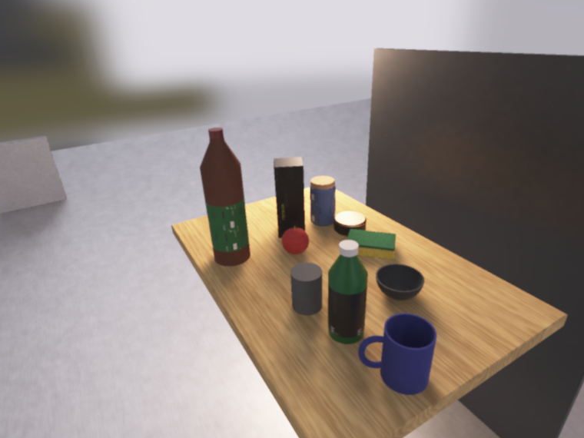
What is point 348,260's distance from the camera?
1.937 ft

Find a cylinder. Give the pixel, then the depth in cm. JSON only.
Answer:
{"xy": [306, 288], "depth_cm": 68.6}

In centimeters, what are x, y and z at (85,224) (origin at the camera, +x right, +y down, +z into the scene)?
(-144.2, 4.0, 259.8)

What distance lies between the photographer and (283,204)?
0.932 m

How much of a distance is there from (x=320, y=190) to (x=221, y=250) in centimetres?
30.1

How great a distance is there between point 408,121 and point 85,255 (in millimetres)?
2002

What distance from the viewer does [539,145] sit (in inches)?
33.24

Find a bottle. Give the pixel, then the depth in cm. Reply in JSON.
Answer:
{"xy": [224, 201], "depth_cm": 79.5}

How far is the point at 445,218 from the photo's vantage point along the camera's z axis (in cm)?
113.5

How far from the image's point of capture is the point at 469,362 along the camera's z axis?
605 mm

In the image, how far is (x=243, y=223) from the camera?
84.5 cm

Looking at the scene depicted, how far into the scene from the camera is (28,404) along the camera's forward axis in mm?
1351

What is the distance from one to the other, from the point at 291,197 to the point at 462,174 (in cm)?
49.4

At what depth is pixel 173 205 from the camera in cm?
282.1

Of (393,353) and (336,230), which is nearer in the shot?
(393,353)

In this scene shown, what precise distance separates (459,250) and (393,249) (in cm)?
37.9

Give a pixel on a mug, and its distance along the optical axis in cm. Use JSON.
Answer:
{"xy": [402, 360], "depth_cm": 53.0}

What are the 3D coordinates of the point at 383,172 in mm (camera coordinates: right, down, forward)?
(322, -165, 1320)

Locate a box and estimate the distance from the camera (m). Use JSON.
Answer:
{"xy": [289, 194], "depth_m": 0.920}

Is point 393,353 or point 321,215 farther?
point 321,215

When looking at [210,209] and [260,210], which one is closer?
[210,209]
